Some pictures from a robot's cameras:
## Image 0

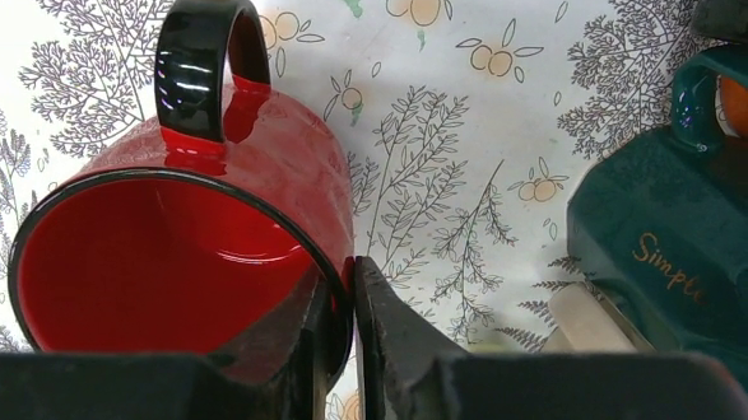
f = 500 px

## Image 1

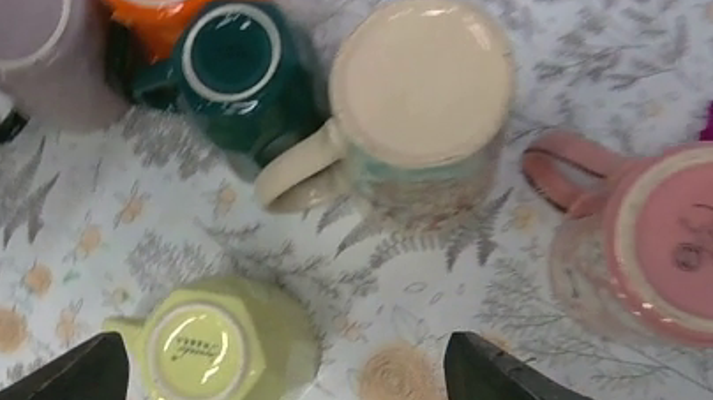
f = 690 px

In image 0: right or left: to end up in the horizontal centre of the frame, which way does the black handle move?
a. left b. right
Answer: b
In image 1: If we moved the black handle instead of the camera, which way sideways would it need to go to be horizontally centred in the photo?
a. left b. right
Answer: b
